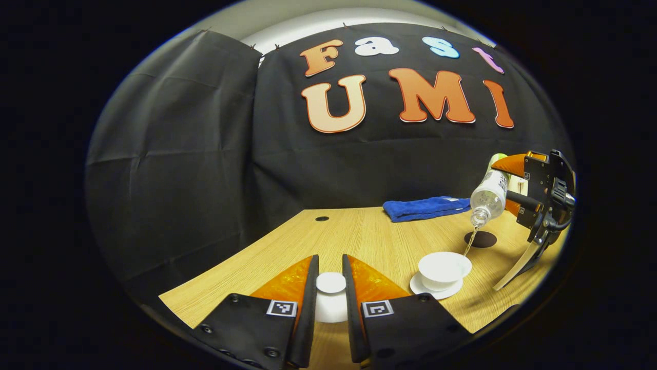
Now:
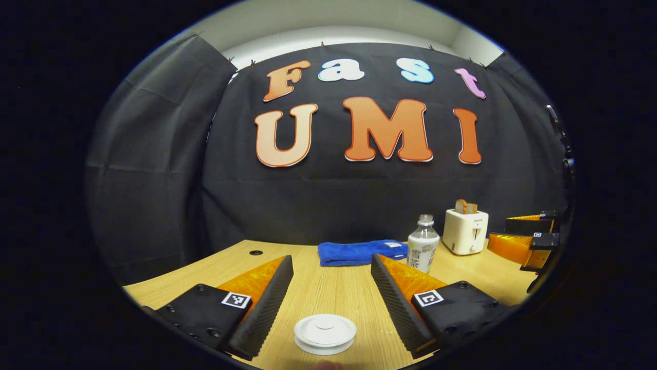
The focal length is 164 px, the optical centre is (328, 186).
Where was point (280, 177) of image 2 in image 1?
[339, 142]
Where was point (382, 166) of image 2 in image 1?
[434, 127]
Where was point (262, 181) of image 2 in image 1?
[320, 147]
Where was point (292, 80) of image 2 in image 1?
[331, 57]
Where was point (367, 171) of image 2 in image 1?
[421, 131]
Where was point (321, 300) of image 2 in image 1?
[410, 249]
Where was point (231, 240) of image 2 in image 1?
[290, 212]
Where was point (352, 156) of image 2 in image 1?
[406, 118]
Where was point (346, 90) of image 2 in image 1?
[386, 63]
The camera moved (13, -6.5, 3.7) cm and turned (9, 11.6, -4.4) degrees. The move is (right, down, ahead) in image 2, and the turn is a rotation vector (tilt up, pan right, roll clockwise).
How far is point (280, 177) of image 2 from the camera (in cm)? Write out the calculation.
Match in image 1: (339, 142)
Lens distortion: too large to triangulate
Estimated depth ~ 70.3 cm
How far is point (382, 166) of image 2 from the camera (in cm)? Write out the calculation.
Match in image 1: (434, 127)
Lens distortion: too large to triangulate
Estimated depth ~ 64.0 cm
